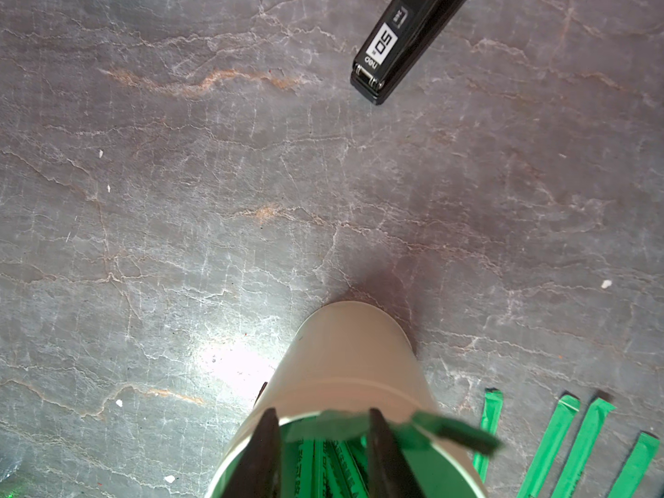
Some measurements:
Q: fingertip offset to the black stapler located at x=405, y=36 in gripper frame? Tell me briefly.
2.0 inches right, 4.6 inches up and 7.2 inches forward.
